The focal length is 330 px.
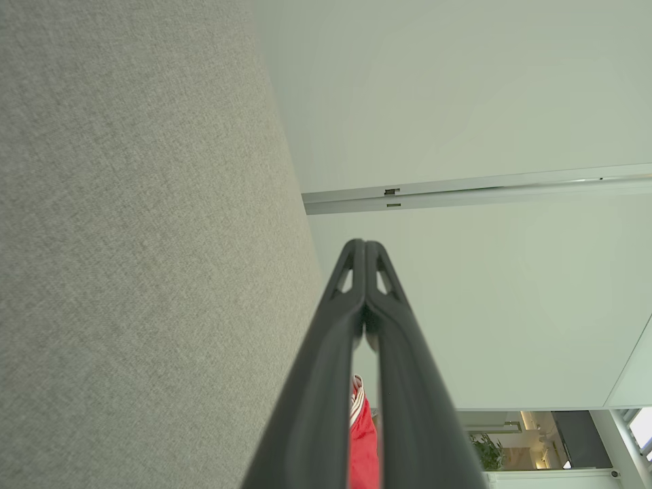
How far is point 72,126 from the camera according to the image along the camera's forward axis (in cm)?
14.3

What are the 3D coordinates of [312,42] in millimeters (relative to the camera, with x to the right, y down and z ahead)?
(-25, -371, 591)

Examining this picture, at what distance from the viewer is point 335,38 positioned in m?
0.580

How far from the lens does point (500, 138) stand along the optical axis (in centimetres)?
61.1

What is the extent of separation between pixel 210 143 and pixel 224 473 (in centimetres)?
23.3

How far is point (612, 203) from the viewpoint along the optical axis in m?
0.628

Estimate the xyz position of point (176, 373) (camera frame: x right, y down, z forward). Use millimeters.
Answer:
(-87, 75, 201)

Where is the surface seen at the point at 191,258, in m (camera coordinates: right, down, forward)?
(-0.085, 0.009, 0.216)

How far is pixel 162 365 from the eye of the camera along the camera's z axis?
19.1 centimetres

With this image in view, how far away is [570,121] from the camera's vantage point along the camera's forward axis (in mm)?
548

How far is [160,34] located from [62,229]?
129 mm

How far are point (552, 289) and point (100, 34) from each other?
3.151 ft

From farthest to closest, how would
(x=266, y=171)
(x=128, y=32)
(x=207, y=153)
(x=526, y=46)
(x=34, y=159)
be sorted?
(x=526, y=46), (x=266, y=171), (x=207, y=153), (x=128, y=32), (x=34, y=159)

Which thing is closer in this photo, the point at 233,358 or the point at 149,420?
the point at 149,420

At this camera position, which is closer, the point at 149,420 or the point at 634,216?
the point at 149,420

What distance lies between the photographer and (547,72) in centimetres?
53.1

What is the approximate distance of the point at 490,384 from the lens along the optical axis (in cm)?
102.4

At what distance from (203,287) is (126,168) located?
8.9cm

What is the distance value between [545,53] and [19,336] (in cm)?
72.9

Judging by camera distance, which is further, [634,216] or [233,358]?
[634,216]

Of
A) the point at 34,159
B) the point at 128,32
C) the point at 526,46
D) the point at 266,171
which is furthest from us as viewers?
the point at 526,46

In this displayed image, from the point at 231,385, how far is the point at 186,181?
15.1 centimetres

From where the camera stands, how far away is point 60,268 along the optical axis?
0.456 feet
